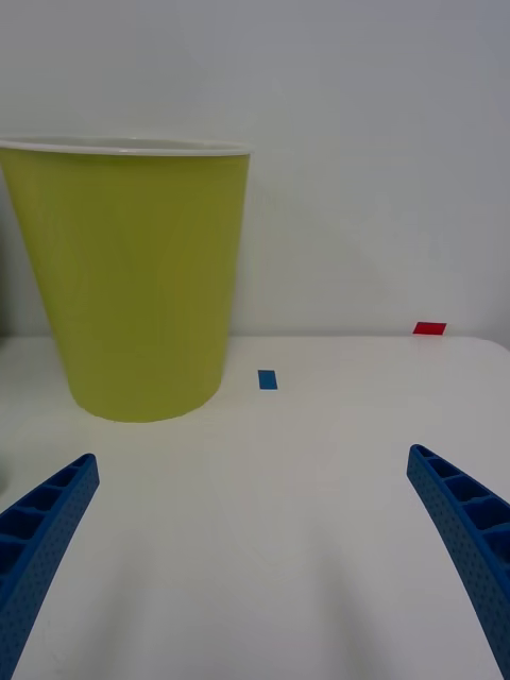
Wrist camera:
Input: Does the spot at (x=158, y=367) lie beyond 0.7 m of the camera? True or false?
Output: false
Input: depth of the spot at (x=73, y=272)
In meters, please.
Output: 0.301 m
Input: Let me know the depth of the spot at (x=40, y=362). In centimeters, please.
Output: 46.4 cm
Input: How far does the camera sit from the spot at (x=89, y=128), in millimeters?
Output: 415 mm
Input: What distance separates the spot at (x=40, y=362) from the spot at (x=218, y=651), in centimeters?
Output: 35.7 cm
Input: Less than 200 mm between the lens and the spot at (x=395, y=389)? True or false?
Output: false
